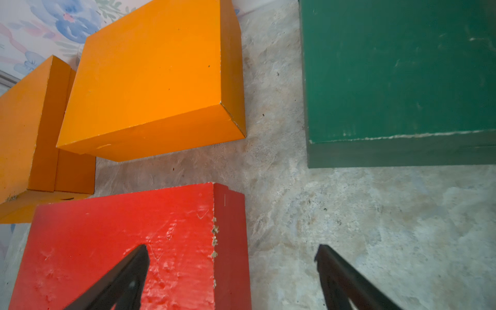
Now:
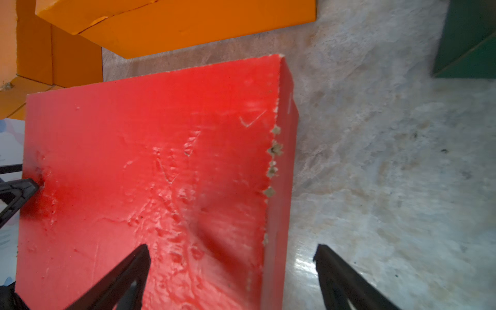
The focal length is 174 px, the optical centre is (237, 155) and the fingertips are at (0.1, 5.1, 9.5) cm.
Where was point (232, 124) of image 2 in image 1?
[193, 218]
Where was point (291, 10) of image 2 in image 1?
[230, 135]
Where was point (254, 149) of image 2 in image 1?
[205, 231]
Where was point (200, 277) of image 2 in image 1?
out of view
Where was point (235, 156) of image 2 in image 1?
[195, 236]
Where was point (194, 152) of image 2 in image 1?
[173, 236]
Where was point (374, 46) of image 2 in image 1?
[278, 151]
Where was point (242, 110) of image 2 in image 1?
[198, 210]
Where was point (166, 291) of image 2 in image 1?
out of view
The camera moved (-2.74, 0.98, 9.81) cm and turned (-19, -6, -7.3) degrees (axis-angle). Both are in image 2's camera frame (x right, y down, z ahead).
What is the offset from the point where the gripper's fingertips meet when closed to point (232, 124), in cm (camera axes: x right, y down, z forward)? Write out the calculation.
Same point in image 1: (193, 218)
Lens distortion: small, but non-square pixels can throw off triangulation
Depth ≈ 9.8 cm
Right of the camera = (x − centre x) × depth / focal length = (232 − 237) × 9.8 / 174 = -0.3 cm
Down from the camera = (y − centre y) × depth / focal length = (124 − 155) × 9.8 / 174 = -1.7 cm
From the fingertips = (right, down, depth) − fingertips = (-0.3, -1.7, 9.8) − (0.1, 5.1, 9.5) = (-0.4, -6.8, 0.3) cm
If I closed now, would that point be between the fingertips? no
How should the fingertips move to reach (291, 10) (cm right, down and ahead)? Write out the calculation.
Same point in image 1: (230, 135)
Lens distortion: small, but non-square pixels can throw off triangulation
Depth ≈ 17.8 cm
Right of the camera ≈ 5.7 cm
Down from the camera ≈ -13.8 cm
From the fingertips = (right, down, depth) − fingertips = (5.7, -13.8, 17.8) − (0.1, 5.1, 9.5) = (5.6, -18.9, 8.3) cm
If I closed now, would that point be between the fingertips? no
